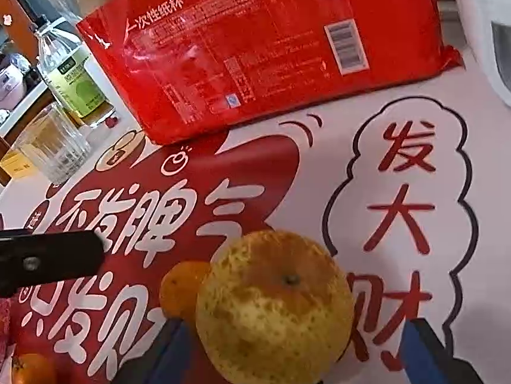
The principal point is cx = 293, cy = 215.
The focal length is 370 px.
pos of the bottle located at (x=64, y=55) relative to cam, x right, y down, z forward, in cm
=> (-33.9, -24.9, 41.1)
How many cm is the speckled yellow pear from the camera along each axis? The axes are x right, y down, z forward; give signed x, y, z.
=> (-0.8, 2.9, 12.5)
